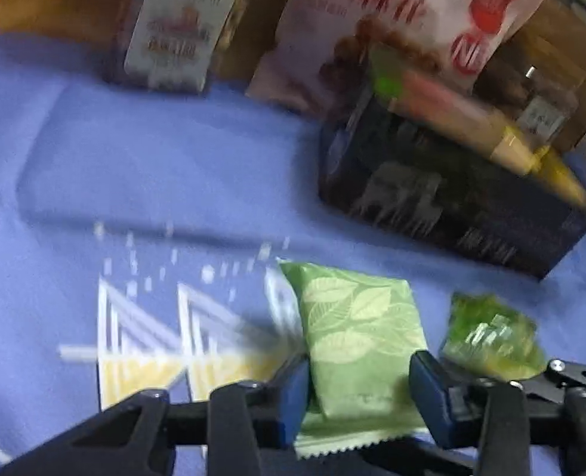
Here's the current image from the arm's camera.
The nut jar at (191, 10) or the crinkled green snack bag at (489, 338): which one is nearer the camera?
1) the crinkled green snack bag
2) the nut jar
1

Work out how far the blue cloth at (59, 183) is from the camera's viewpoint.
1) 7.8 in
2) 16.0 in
1

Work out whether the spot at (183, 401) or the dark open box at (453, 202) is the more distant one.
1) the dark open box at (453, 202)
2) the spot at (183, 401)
1

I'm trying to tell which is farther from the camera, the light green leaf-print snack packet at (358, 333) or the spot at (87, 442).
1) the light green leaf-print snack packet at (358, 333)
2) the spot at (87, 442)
1

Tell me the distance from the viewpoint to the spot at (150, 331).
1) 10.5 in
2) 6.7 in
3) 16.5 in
2

